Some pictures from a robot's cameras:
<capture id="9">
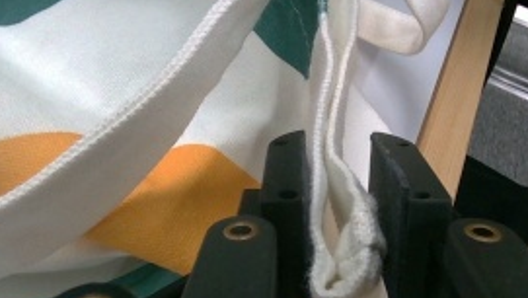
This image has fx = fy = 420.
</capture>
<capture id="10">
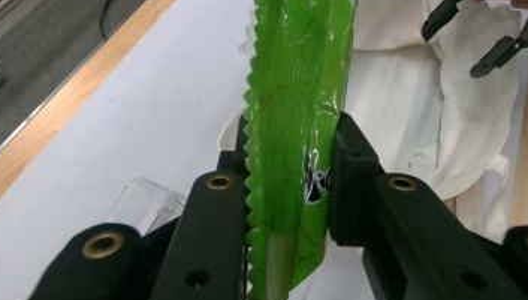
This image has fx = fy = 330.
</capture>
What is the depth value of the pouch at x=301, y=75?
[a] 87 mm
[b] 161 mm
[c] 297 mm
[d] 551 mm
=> a
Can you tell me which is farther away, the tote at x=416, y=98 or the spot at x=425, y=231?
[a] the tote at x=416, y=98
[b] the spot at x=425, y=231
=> a
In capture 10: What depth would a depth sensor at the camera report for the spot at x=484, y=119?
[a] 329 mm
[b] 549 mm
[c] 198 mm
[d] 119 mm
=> a
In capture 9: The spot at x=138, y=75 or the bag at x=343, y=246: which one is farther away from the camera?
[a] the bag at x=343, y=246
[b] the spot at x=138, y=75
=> b
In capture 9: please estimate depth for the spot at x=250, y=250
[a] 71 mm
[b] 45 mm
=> a
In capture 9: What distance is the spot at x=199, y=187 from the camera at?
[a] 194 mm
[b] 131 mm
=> b
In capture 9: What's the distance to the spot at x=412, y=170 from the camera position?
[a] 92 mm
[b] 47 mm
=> a
